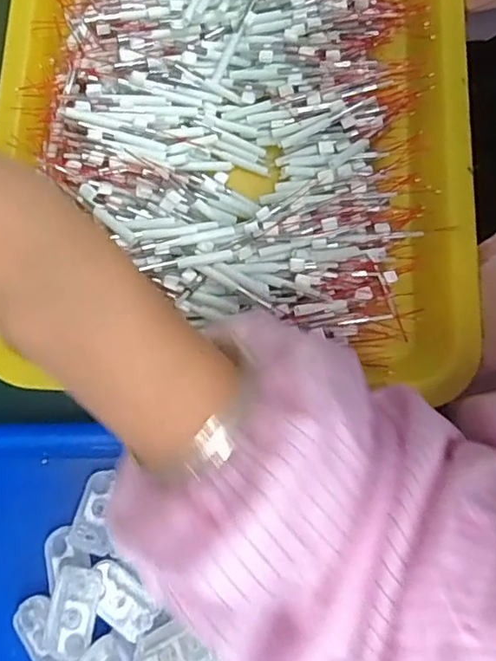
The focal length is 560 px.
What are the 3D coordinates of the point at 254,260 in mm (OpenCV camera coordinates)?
(3, -39, 300)

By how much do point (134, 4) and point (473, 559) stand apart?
303mm

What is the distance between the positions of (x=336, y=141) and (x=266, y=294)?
0.099 m

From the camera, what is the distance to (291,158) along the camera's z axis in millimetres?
321

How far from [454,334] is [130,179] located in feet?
0.623

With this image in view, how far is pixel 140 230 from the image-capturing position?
289mm

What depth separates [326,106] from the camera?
313 mm

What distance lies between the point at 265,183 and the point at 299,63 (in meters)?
0.071

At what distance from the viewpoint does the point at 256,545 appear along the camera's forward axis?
17.4cm

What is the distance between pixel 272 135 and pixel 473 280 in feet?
0.440

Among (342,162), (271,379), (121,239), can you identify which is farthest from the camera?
(342,162)

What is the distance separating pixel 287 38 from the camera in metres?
0.303

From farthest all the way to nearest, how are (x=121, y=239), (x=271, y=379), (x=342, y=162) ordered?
(x=342, y=162) > (x=121, y=239) > (x=271, y=379)

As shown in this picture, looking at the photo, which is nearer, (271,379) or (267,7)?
(271,379)

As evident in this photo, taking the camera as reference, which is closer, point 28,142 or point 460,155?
point 28,142

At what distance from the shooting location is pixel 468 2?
0.312 m

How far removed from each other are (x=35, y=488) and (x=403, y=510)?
0.626 ft

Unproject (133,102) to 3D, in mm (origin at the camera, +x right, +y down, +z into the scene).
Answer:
(-64, -127, 291)

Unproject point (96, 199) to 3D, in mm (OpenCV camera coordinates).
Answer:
(-82, -71, 289)

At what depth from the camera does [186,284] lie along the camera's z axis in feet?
0.962

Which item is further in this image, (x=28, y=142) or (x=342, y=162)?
(x=342, y=162)

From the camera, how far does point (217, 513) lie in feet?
0.612

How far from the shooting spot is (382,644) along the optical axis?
0.655 ft
